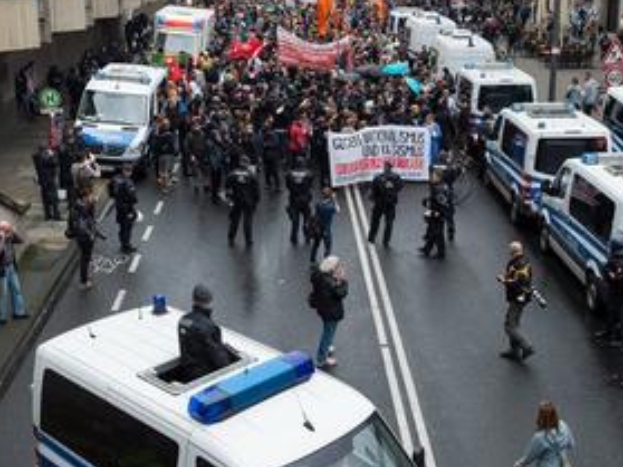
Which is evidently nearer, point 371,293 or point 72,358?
point 72,358

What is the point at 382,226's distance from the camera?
1997 centimetres

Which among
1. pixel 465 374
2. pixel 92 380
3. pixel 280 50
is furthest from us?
pixel 280 50

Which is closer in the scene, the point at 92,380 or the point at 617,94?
the point at 92,380

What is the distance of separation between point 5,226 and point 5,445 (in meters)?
3.85

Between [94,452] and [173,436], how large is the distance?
3.57ft

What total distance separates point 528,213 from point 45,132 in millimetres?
16296

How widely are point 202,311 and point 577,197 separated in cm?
857

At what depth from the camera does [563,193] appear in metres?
16.4

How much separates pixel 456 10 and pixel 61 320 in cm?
4684

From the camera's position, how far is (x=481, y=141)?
82.1 ft

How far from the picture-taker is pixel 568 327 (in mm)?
14656

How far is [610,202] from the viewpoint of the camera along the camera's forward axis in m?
14.3

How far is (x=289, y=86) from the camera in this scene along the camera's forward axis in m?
27.6

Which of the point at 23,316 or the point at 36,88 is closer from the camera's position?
the point at 23,316

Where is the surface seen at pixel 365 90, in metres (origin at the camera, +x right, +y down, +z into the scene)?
(1.50, -3.97, 27.89)

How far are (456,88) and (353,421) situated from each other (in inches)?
860

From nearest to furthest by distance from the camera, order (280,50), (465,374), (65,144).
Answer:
1. (465,374)
2. (65,144)
3. (280,50)

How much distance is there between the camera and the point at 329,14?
4058 cm

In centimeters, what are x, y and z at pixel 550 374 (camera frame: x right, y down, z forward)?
(312, 184, 1291)

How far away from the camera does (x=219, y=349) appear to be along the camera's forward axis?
840 centimetres

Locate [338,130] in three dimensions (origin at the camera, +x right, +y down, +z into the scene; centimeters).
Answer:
(61, -232, 2270)

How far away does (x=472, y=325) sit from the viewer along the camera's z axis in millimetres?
14574
